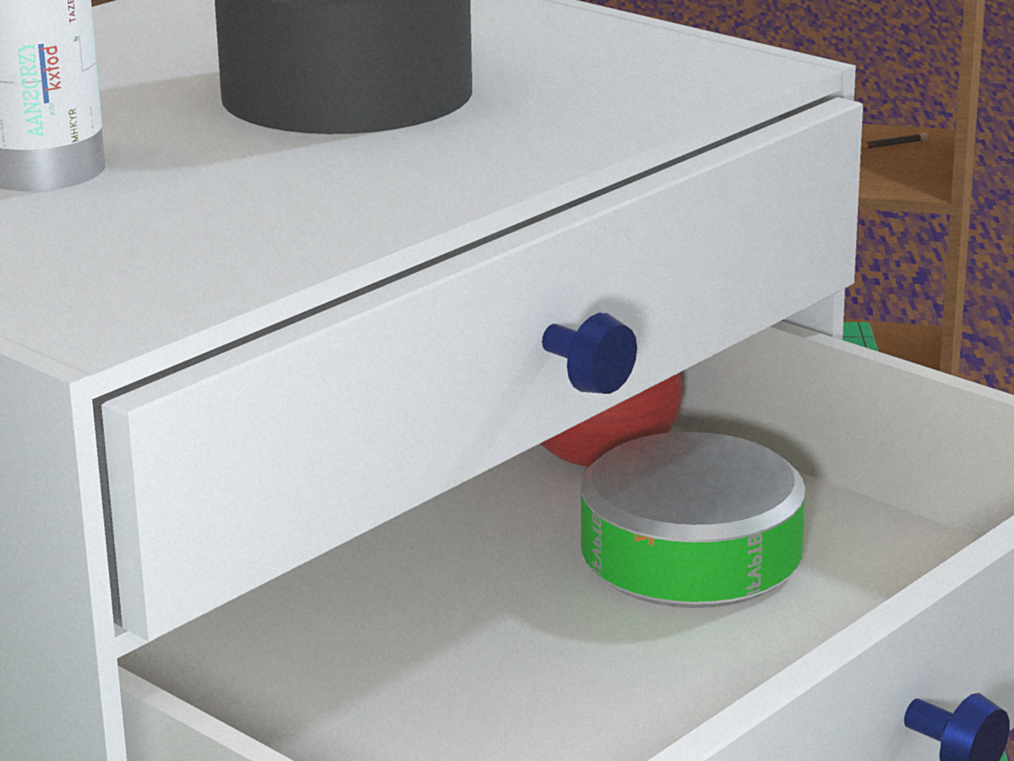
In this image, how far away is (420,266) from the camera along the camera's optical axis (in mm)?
975

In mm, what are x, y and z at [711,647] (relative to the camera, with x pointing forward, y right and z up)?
(869, 74, -96)

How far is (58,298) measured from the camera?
737mm

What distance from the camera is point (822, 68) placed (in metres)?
0.933

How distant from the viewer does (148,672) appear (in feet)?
2.820

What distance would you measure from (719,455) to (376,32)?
0.698 ft

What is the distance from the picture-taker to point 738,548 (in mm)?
882

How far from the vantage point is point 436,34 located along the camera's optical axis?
2.860ft

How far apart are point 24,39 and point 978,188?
3.252 meters

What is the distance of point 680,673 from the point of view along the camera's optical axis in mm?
854

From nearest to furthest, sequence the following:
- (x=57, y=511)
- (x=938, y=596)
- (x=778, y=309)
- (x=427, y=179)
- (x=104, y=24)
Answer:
(x=57, y=511)
(x=938, y=596)
(x=427, y=179)
(x=778, y=309)
(x=104, y=24)

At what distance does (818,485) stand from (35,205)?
349mm

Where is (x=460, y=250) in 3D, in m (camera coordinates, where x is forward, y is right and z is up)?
(0.990, -0.019, 0.053)

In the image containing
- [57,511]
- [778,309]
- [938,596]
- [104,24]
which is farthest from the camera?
[104,24]

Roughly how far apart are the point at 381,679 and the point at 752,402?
228mm

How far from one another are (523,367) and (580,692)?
0.392 ft

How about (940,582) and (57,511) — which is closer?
(57,511)

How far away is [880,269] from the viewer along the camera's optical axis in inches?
142.05

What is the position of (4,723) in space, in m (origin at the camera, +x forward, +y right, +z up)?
(0.768, -0.160, -0.109)

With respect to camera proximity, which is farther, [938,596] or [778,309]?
[778,309]

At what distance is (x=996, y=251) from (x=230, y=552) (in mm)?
3060

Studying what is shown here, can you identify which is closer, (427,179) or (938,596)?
(938,596)

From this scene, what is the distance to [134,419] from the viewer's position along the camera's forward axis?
0.685 metres
